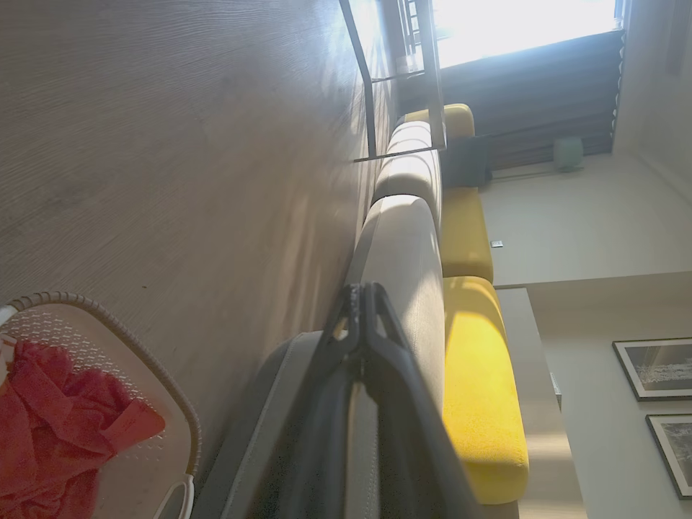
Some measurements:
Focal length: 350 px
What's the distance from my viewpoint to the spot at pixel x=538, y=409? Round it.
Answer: The spot at pixel x=538, y=409 sits about 74 in away.
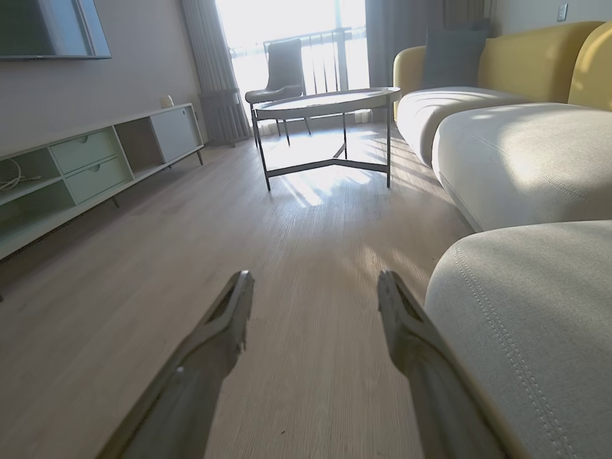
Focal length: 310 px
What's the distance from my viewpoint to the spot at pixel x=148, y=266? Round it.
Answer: The spot at pixel x=148, y=266 sits about 52 in away.
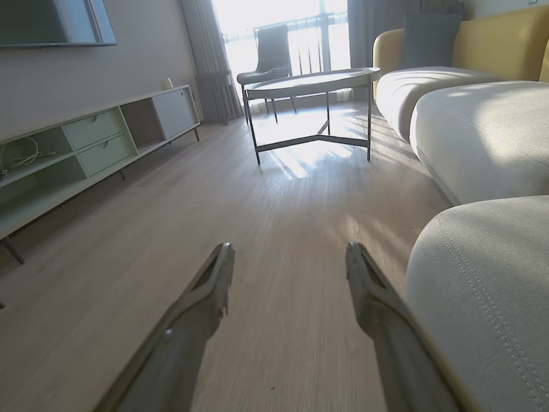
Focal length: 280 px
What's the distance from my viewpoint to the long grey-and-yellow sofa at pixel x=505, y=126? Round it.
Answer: The long grey-and-yellow sofa at pixel x=505, y=126 sits about 28 in away.
